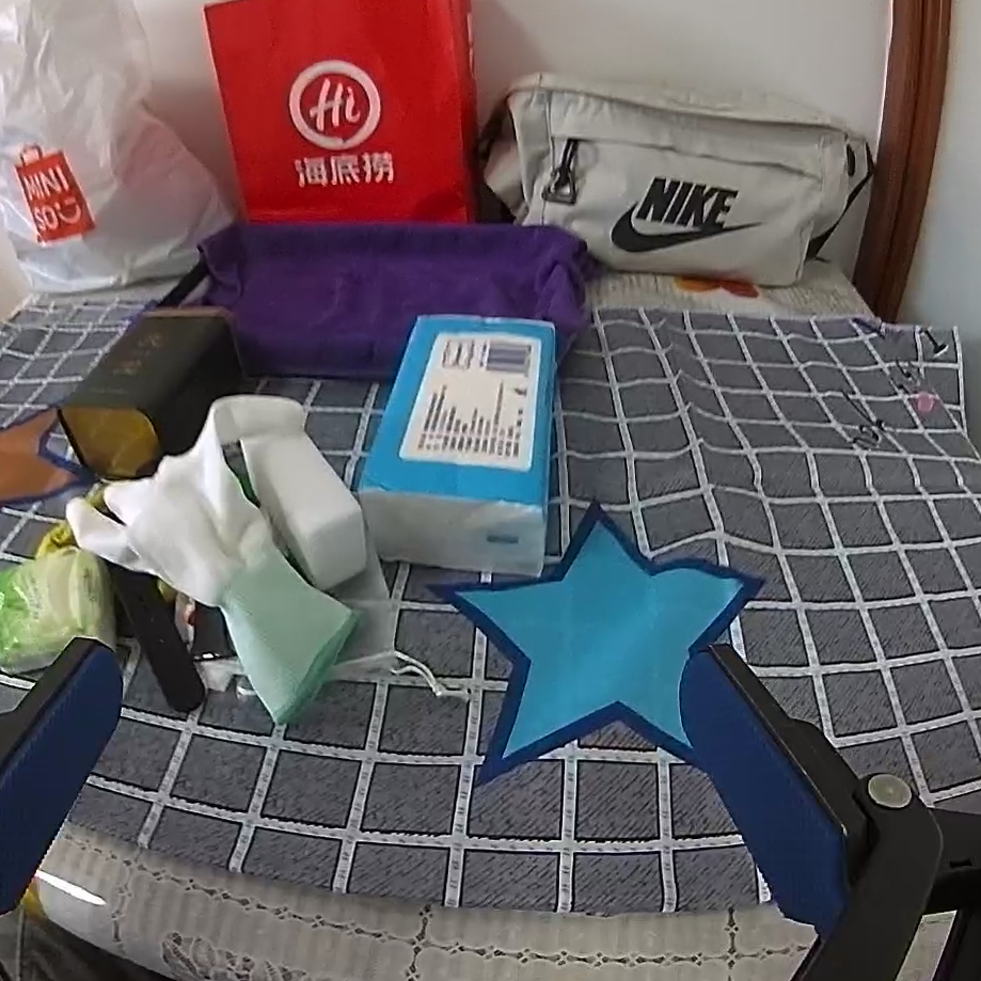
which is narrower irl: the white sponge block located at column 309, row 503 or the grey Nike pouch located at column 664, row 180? The white sponge block
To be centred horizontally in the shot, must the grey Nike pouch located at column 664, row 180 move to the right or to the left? Left
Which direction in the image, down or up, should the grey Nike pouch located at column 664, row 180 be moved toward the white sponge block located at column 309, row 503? Down
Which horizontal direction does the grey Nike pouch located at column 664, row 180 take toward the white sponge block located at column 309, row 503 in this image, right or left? Left
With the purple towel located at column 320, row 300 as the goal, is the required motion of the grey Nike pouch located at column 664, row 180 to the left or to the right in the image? Left
